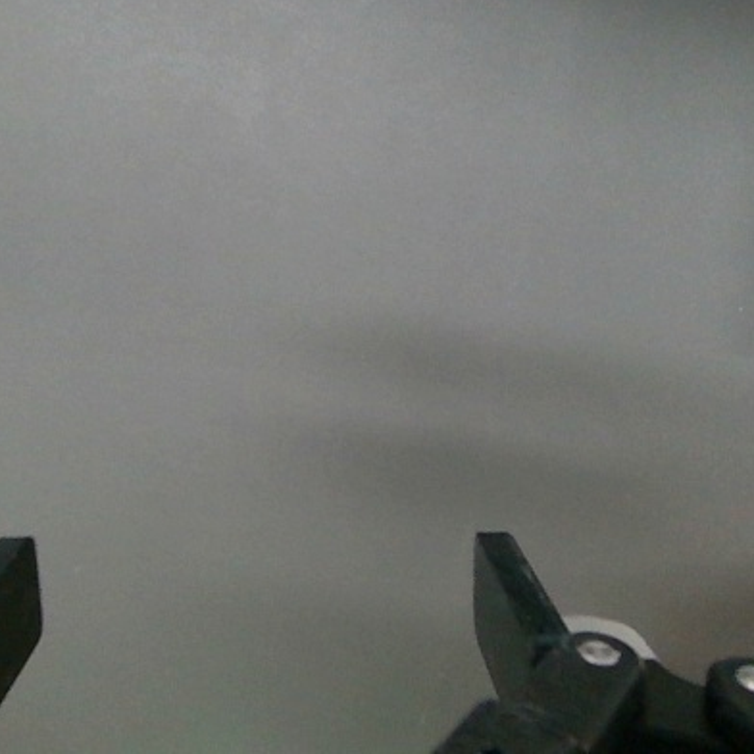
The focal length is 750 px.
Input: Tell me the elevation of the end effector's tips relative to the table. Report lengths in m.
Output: The tool tip's height over the table is 0.384 metres.
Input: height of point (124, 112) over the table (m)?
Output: Measured up from the table, point (124, 112) is at 0.000 metres.
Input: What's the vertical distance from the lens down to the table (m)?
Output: The lens's height over the table is 0.532 metres.
